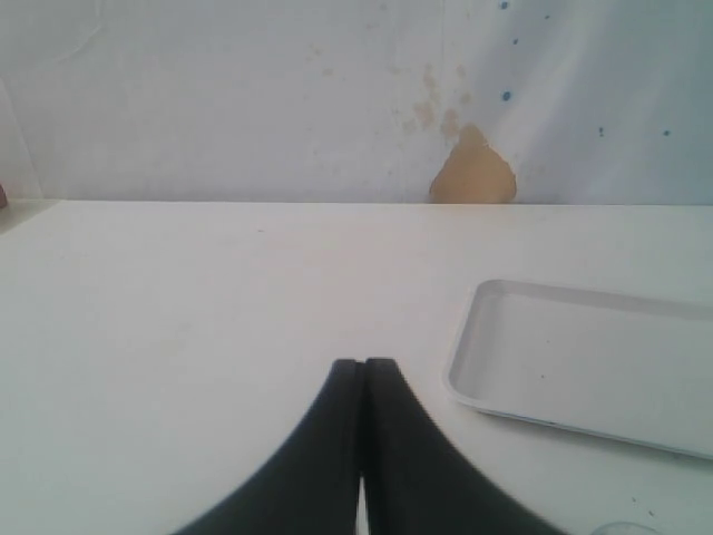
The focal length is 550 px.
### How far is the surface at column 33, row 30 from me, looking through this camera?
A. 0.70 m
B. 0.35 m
A.

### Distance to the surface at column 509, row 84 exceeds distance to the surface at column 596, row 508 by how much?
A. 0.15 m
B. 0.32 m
B.

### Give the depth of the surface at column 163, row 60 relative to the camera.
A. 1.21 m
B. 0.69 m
B.

